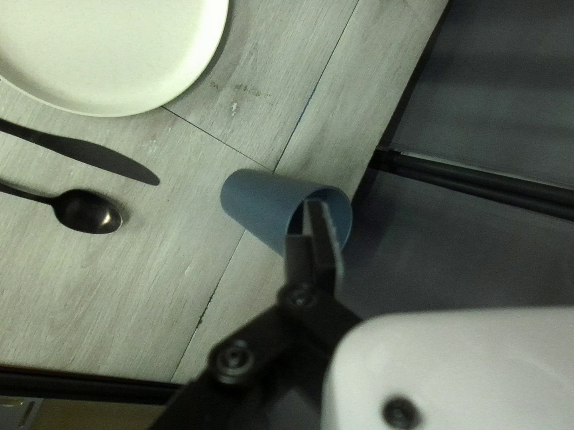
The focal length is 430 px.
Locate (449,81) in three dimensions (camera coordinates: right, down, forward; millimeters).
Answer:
(261, -215, 703)

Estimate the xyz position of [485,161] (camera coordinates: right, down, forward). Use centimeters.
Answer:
(28.8, -7.9, 63.5)

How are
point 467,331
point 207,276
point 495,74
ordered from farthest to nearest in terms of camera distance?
1. point 495,74
2. point 207,276
3. point 467,331

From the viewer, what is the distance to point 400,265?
0.662 meters

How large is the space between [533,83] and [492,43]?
0.102 m

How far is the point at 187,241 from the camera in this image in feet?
1.698

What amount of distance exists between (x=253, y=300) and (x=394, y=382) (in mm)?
549

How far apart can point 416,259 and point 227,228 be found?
29.4cm

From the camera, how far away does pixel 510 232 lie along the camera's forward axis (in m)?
0.582

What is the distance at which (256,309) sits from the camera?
618 mm

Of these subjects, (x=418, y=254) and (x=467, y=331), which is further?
(x=418, y=254)

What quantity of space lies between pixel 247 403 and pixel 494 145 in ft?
2.072

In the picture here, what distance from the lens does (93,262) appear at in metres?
0.454

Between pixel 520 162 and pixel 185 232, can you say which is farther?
pixel 520 162

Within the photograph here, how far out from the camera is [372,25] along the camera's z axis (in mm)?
598

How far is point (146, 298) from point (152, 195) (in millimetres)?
125

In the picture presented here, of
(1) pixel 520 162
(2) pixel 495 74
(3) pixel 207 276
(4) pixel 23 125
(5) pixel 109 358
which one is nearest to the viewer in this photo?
(4) pixel 23 125

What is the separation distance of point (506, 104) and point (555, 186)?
0.144m

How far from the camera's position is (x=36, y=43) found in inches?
14.35

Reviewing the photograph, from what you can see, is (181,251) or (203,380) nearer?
(203,380)

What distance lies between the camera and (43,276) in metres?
0.427

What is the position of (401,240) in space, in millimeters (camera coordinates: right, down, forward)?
(179, 40, 683)

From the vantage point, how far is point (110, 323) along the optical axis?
486mm
